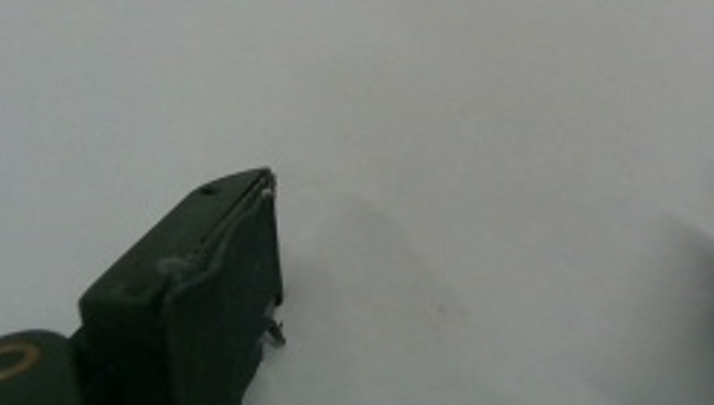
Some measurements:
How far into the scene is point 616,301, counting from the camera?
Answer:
10.3 centimeters from the camera.
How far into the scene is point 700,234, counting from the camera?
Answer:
10.5 centimeters from the camera.
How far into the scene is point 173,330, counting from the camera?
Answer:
6.6 centimeters from the camera.
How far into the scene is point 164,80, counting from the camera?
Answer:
13.5 centimeters from the camera.
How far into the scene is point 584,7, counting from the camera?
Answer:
12.9 centimeters from the camera.
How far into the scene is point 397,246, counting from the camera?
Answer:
11.2 centimeters from the camera.
